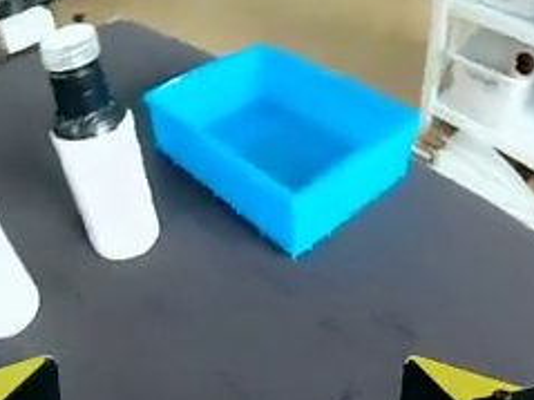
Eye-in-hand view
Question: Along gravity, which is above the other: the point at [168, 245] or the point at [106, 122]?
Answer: point at [106, 122]

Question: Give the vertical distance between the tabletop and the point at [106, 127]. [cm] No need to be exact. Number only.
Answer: 13

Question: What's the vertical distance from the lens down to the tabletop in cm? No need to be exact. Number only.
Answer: 30

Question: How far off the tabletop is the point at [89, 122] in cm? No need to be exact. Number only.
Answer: 14

